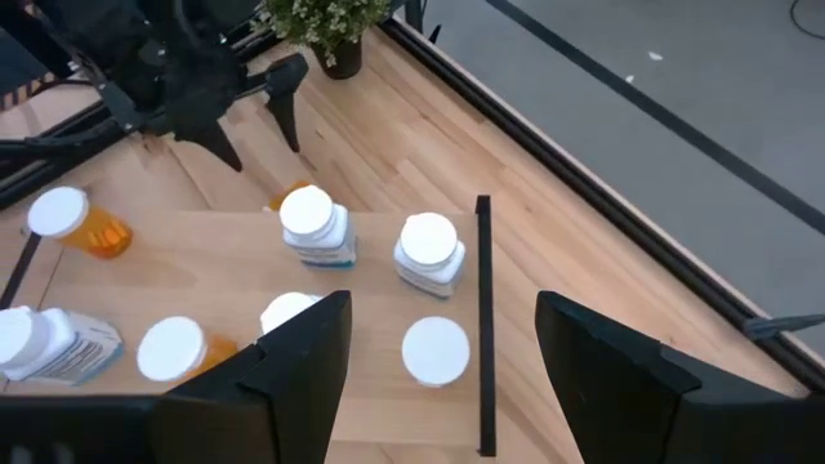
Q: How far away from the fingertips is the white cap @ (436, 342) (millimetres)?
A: 180
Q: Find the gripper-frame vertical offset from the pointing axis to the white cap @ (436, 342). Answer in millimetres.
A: down by 111
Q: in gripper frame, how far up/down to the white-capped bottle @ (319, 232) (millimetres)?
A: down by 50
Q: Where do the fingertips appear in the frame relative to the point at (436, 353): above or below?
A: above
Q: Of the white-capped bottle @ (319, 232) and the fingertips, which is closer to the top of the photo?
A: the white-capped bottle @ (319, 232)
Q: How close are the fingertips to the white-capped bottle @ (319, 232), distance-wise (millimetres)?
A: 210
